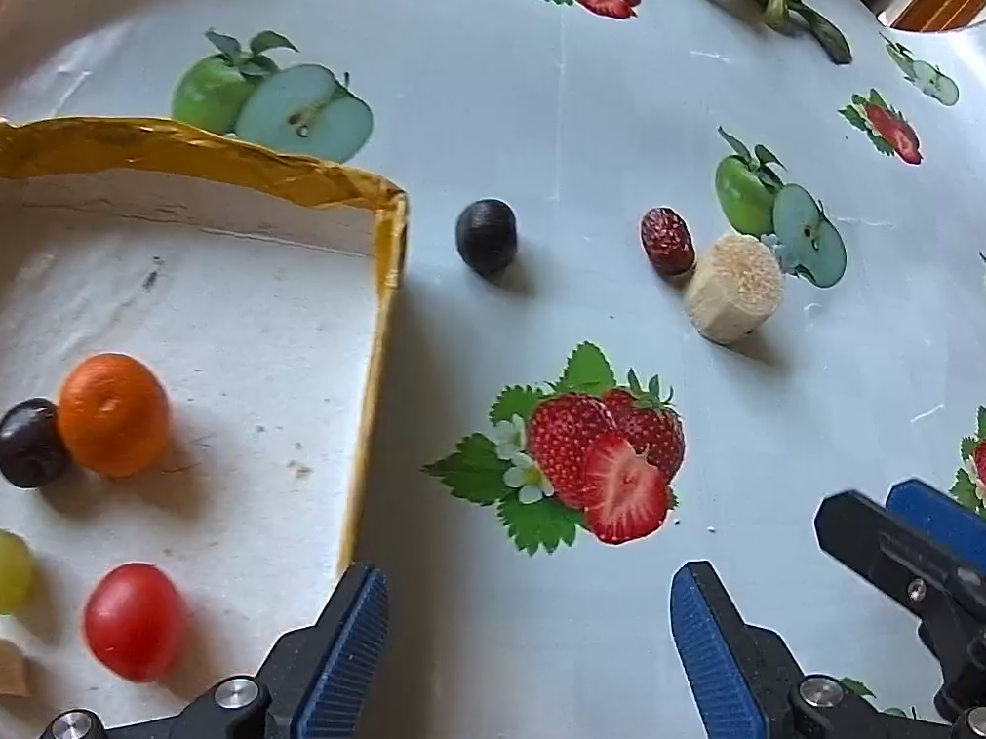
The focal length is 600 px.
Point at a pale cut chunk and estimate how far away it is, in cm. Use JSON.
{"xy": [734, 291], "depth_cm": 22.4}
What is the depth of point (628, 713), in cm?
17.7
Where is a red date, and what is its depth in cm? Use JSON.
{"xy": [665, 240], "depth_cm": 23.5}
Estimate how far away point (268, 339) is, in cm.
18.5
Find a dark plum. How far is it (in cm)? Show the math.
Pixel: (486, 235)
Endpoints: (486, 199), (486, 279)
Size in pixels = 279 − 199 = 80 px
Real size ≈ 3.0 cm
Depth = focal length × real size ÷ size in pixels = 600 × 3.0 ÷ 80 = 22.5 cm
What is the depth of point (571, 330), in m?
0.225
